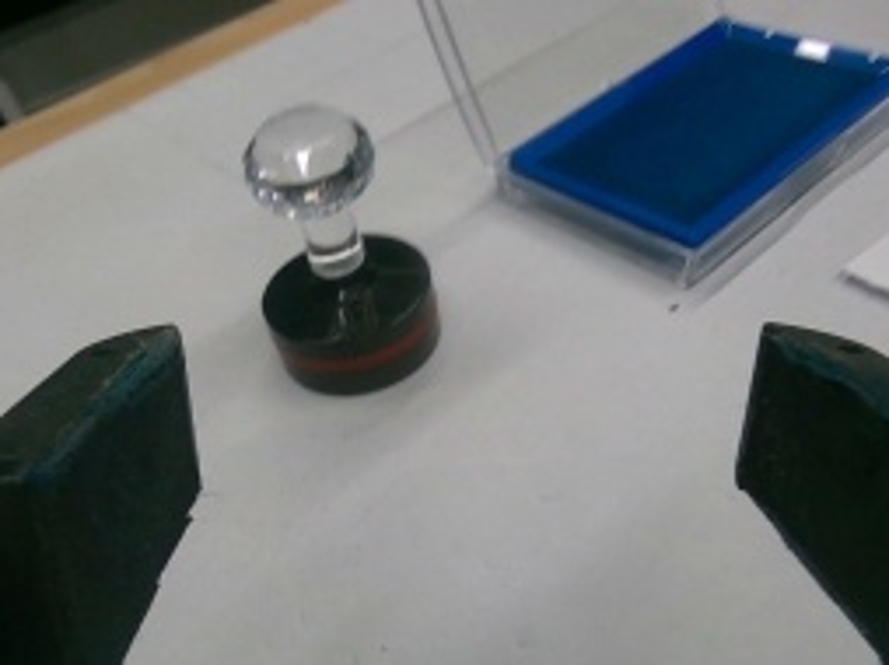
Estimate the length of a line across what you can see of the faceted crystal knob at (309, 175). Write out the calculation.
Real size ~ 4.3 cm
Endpoints: (309, 106), (309, 264)
Apparent size = 264 - 106 = 158 px
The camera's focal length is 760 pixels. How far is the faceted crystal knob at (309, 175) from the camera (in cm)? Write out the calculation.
Distance from the camera = focal length * real size / apparent size = 760 * 4.3 / 158 = 20.7 cm
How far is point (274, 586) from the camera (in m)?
0.19
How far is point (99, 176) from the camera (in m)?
0.35
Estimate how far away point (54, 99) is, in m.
1.55
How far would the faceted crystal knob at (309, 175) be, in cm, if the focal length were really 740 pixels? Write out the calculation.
Distance from the camera = focal length * real size / apparent size = 740 * 4.3 / 158 = 20.1 cm
